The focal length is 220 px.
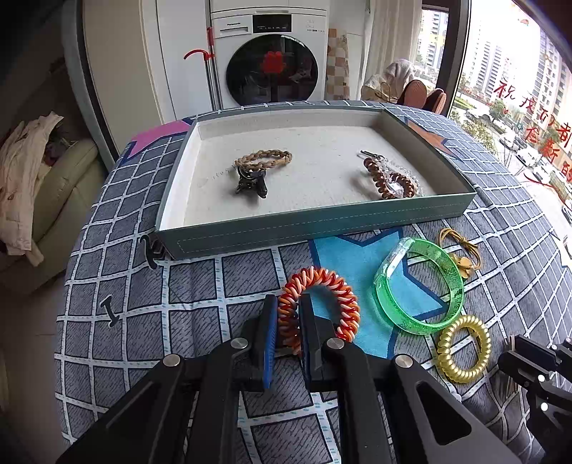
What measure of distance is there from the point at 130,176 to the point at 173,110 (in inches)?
40.09

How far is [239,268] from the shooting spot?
0.505 feet

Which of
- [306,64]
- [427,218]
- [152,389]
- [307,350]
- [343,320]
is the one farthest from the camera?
[306,64]

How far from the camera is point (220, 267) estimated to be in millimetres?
154

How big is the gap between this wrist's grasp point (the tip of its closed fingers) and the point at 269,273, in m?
0.03

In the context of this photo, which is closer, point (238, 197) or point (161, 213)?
point (161, 213)

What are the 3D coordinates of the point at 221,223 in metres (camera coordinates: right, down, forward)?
(-0.042, -0.013, 0.134)

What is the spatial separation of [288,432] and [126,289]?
0.16 metres

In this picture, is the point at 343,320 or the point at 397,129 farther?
the point at 397,129

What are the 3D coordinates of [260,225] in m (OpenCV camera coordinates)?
(-0.018, -0.012, 0.143)

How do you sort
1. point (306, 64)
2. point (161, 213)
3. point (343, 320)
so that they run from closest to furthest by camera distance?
point (343, 320) < point (161, 213) < point (306, 64)

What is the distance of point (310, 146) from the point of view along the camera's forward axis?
25.0 cm

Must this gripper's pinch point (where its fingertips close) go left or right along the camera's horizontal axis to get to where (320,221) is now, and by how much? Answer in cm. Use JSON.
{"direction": "right", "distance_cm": 2.3}

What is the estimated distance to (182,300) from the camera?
0.449 ft

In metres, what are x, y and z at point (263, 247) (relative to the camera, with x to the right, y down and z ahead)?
(-0.019, 0.002, 0.165)

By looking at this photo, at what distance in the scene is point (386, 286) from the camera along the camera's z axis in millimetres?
131

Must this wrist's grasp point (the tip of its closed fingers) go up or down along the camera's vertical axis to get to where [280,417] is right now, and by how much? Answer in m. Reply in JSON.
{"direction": "down", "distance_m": 0.061}

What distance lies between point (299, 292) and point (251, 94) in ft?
3.95

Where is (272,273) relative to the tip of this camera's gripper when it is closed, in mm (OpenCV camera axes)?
(-11, -14, 21)

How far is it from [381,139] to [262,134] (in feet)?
0.57

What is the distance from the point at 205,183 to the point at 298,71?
113.1cm

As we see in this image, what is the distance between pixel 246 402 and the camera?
3.90 inches

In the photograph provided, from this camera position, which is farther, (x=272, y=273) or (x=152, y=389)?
(x=272, y=273)

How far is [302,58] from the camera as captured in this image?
2.816 ft

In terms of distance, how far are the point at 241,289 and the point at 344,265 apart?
7.5 cm

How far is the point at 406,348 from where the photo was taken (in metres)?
0.12

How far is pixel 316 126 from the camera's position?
290 mm
